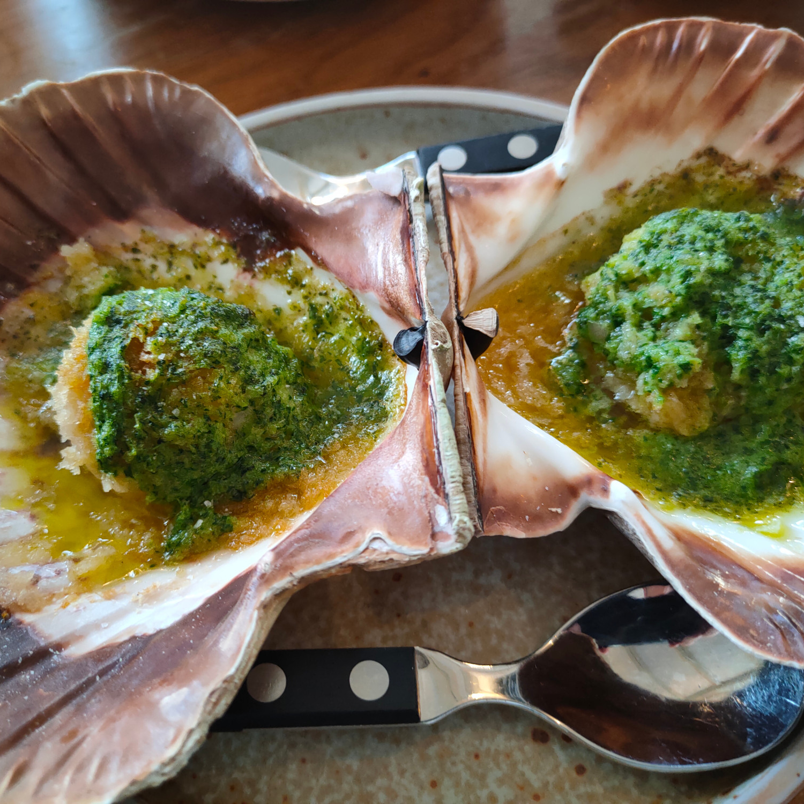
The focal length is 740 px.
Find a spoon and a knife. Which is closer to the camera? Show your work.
Spoon: pixel (568, 682), depth ≈ 16.7 cm
Knife: pixel (418, 162), depth ≈ 20.4 cm
Depths: 16.7 < 20.4
Closer to the camera: spoon
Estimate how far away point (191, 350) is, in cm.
16.1
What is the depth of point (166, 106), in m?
0.177
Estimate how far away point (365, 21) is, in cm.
24.7
